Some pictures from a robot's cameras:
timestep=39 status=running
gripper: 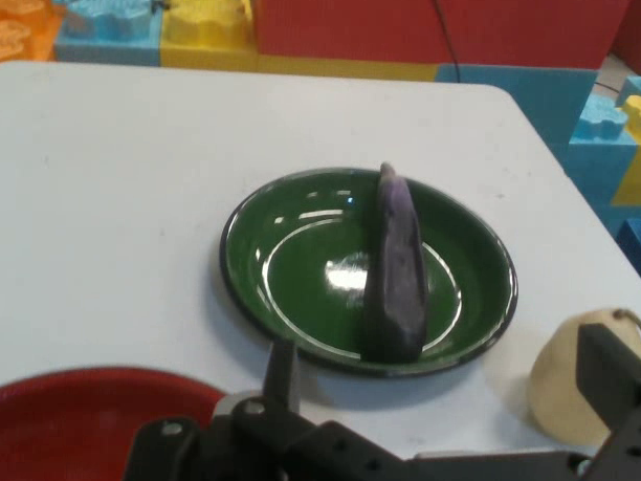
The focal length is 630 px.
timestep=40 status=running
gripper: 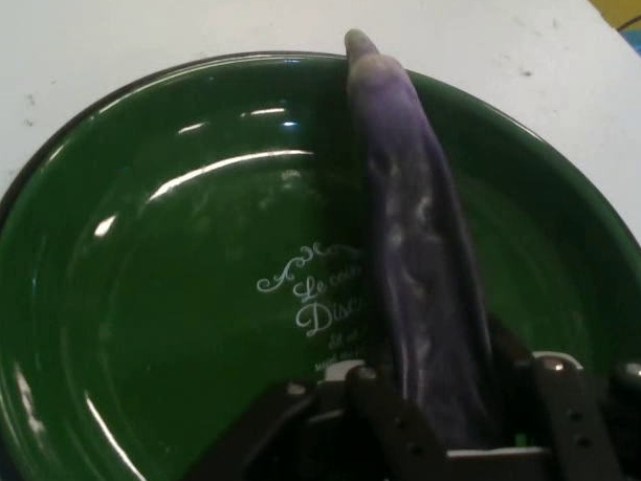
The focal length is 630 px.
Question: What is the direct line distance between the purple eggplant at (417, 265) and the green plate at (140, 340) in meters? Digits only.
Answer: 0.093

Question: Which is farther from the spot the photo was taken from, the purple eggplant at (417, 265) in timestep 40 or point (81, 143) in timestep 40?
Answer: point (81, 143) in timestep 40

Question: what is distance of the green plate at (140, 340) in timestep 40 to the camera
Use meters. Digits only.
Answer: 0.205

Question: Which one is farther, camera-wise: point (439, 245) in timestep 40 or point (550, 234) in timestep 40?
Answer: point (550, 234) in timestep 40

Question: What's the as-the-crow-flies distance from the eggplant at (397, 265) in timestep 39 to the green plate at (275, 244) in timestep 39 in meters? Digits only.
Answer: 0.105

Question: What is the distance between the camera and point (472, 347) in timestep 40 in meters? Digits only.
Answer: 0.164

